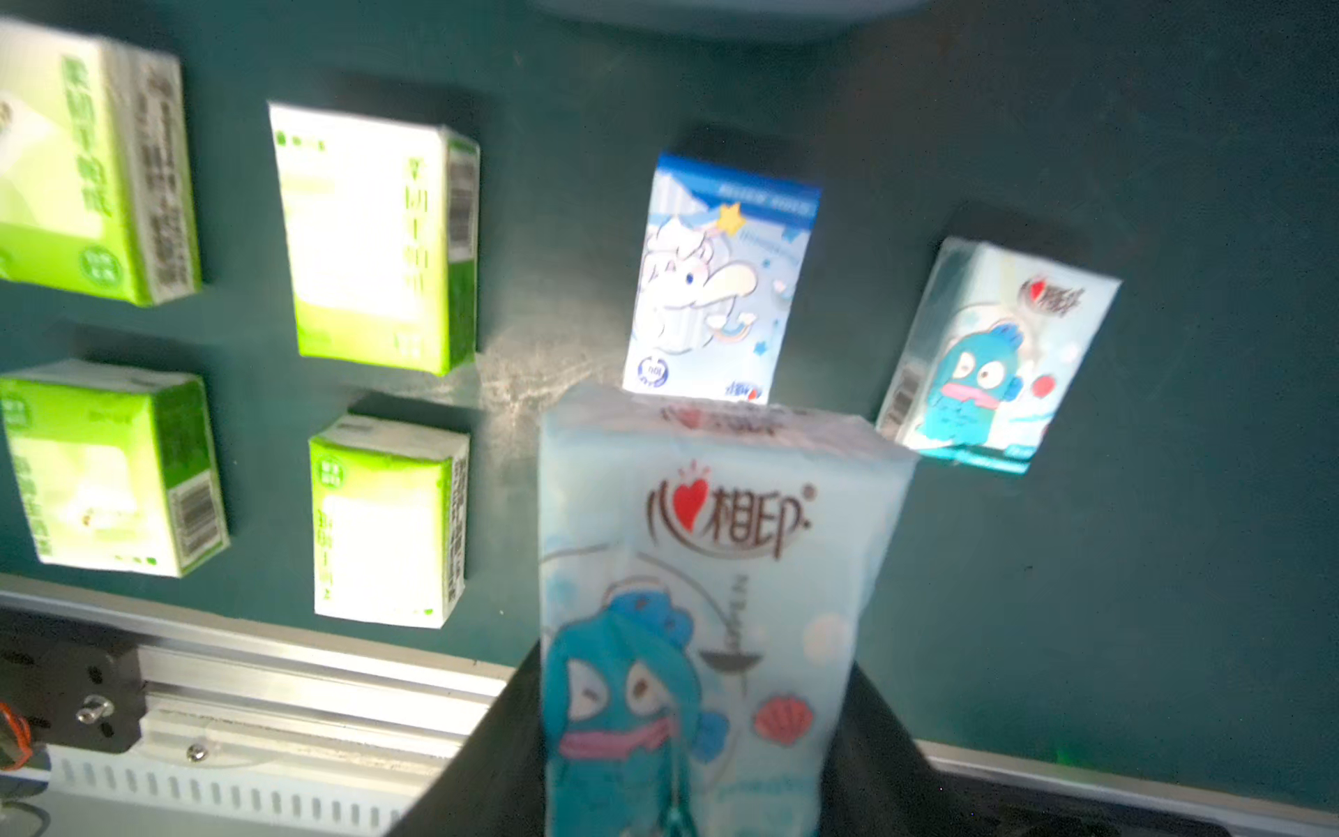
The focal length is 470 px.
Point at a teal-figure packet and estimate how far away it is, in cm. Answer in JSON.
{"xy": [718, 515], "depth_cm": 5.8}
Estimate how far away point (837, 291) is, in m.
0.18
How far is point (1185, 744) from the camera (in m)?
0.26
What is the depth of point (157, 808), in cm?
26.5
